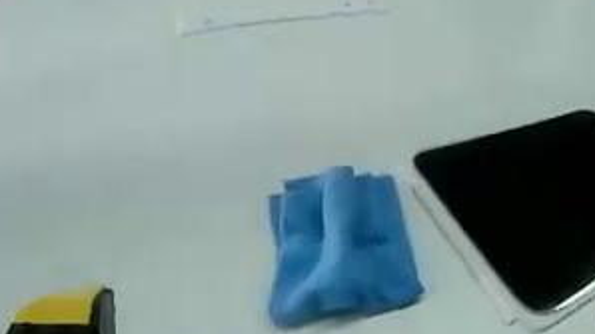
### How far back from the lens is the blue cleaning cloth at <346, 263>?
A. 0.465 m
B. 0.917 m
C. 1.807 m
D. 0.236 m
D.

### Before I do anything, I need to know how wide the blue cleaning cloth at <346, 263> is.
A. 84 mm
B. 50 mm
A.

